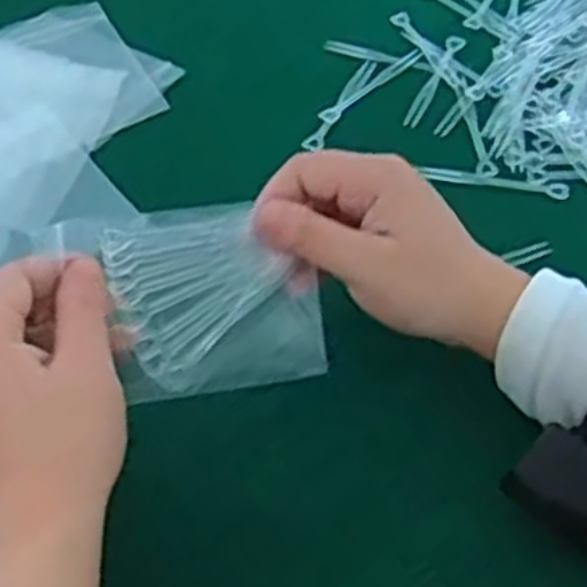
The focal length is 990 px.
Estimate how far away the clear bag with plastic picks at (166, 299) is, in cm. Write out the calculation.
Edge pixels: (34, 239), (327, 368)
Real size: about 13.6 cm
Size in pixels = sqrt((327 - 34)^2 + (368 - 239)^2) = 320 px
Distance from the camera = focal length * real size / size in pixels = 990 * 13.6 / 320 = 42.1 cm
